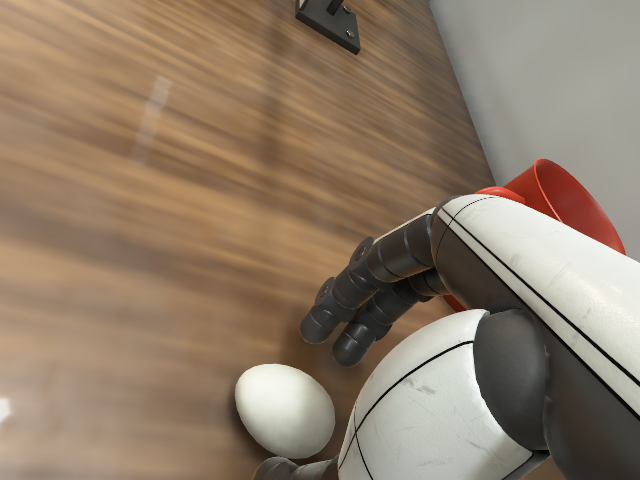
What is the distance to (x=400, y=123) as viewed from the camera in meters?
0.558

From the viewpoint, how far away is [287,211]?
35.3 cm

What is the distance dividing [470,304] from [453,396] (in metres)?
0.036

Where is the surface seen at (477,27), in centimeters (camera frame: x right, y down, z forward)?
(29.4, -39.7, 78.6)

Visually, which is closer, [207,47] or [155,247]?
[155,247]

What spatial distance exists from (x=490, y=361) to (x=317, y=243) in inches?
10.36

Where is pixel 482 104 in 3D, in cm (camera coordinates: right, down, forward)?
(27.4, -22.9, 71.1)

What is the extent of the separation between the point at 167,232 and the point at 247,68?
8.99 inches

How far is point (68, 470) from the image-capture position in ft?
0.621

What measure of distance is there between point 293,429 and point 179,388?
0.068 meters

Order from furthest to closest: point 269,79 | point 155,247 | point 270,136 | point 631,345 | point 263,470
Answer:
point 269,79, point 270,136, point 155,247, point 263,470, point 631,345

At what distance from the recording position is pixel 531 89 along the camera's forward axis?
2.065ft

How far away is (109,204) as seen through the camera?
0.878 feet

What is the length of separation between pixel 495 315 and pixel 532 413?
2.4 cm

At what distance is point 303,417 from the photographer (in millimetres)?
218

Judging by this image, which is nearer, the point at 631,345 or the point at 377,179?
the point at 631,345

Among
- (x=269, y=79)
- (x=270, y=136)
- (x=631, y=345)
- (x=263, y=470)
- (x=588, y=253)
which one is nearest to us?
(x=631, y=345)

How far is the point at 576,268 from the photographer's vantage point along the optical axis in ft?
0.312

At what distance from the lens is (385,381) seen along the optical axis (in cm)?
11.0

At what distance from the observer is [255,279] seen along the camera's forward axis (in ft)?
0.982

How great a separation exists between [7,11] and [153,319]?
0.252 meters

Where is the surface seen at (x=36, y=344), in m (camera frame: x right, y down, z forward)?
(-0.140, 0.051, 0.207)

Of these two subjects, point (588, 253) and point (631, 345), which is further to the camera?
point (588, 253)
